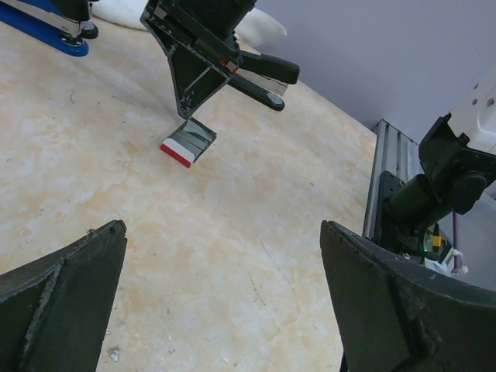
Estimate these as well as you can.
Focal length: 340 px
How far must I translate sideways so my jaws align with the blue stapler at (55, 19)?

Around 7.5 in to the left.

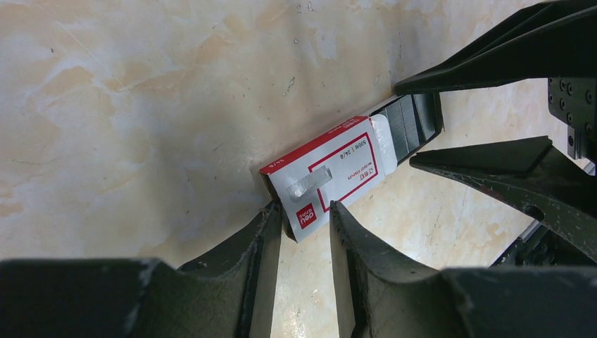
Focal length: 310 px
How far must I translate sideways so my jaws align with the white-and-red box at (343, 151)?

Around 0.8 in to the right.

